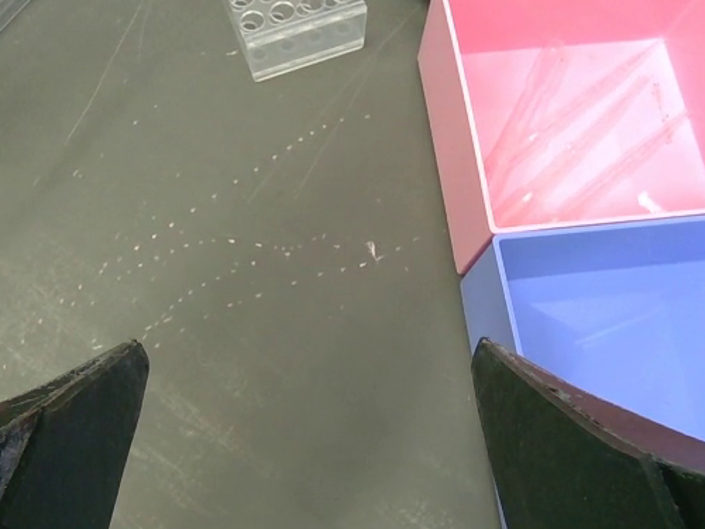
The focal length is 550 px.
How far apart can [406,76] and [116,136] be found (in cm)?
18.6

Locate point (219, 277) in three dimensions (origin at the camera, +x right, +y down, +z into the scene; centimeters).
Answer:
(-7.6, 0.7, 31.1)

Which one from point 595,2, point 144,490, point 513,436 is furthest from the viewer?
point 595,2

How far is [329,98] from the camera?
1.147 feet

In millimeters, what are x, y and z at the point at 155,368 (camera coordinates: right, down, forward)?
(-107, 57, 294)

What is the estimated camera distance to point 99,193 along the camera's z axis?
1.061ft

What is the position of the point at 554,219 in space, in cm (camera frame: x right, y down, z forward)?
(11.8, -2.6, 32.9)

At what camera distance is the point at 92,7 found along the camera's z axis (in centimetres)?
36.4

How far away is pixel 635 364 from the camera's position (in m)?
0.304

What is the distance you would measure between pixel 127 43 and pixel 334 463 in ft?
0.963

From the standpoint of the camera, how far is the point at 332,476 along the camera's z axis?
281 millimetres

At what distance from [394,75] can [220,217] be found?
0.143m

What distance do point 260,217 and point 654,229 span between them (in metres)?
0.203

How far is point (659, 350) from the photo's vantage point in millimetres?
307

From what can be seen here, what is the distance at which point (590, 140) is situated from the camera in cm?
34.6

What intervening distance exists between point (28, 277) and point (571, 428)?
12.13 inches

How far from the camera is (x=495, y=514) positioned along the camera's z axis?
27.9 centimetres

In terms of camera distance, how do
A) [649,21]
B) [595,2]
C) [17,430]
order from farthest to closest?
[649,21] → [595,2] → [17,430]

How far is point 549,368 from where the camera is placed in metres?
0.301

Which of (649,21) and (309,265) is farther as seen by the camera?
(649,21)

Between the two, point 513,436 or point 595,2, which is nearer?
point 513,436

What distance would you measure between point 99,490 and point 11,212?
265mm

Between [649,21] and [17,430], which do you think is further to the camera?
[649,21]
